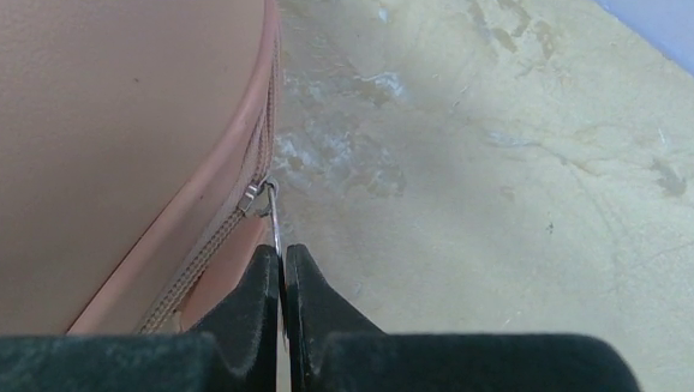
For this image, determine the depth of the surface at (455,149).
Estimated at 0.302 meters.
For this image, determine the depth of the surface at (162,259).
Estimated at 0.123 meters.
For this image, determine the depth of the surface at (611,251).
Estimated at 0.291 meters.
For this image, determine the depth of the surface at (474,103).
Estimated at 0.317 meters.
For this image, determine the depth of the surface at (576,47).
Estimated at 0.346 meters.
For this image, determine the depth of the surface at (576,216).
Estimated at 0.298 meters.
